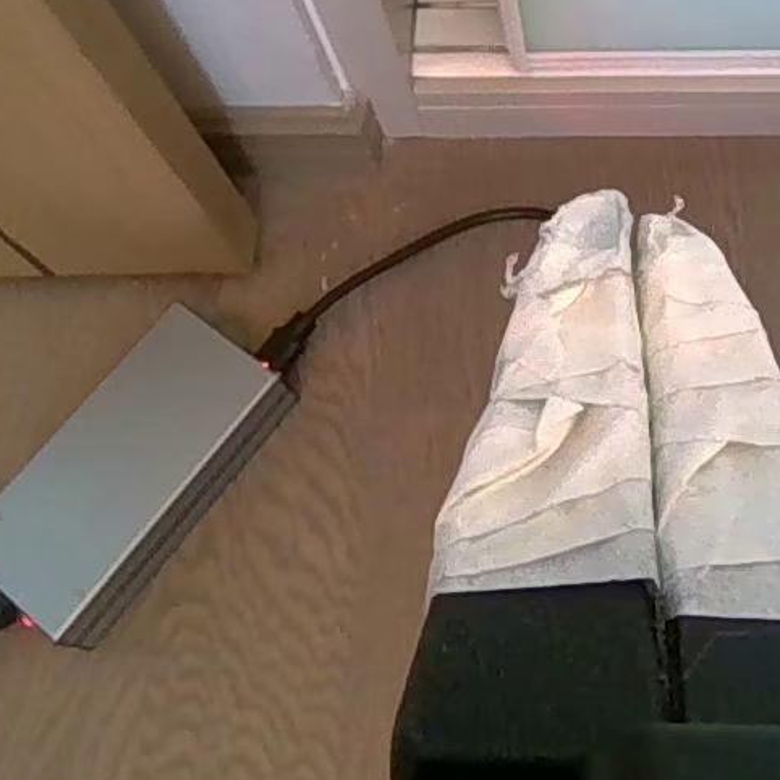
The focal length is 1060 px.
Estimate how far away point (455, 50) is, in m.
0.790
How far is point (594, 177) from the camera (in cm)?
79.5
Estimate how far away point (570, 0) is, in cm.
70.9
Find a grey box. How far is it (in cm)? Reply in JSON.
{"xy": [86, 525], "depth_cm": 66.2}
